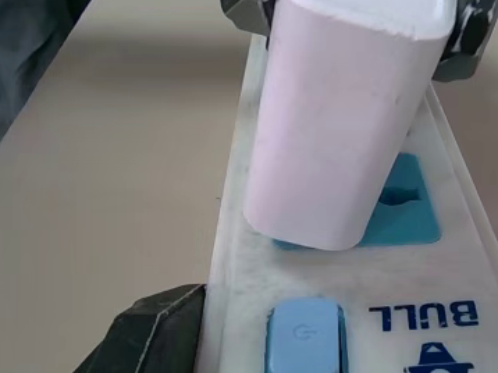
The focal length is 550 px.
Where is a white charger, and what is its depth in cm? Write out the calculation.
Position in the image: (355, 86)
Opposite edges: (267, 63), (425, 91)
Apparent span = sqrt((425 - 267)^2 + (91 - 63)^2) = 160 px
True span: about 2.3 cm
Distance = focal length * true span / apparent span = 550 * 2.3 / 160 = 7.9 cm
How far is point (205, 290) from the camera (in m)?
0.097
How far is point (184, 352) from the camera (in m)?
0.082
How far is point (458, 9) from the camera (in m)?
0.078
